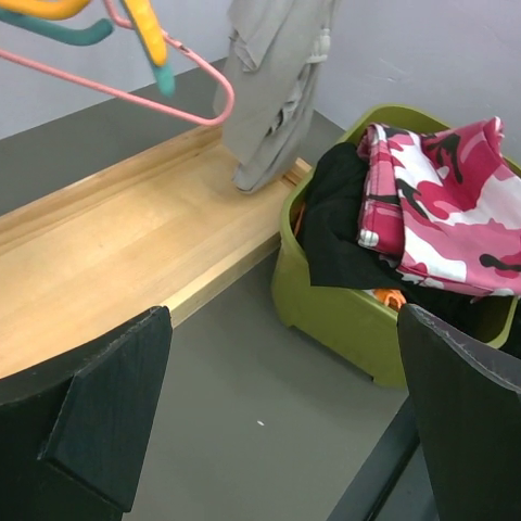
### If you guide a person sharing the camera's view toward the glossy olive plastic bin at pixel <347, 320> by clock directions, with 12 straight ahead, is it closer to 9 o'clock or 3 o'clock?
3 o'clock.

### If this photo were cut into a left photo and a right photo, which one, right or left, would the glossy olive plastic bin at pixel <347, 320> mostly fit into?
Right.

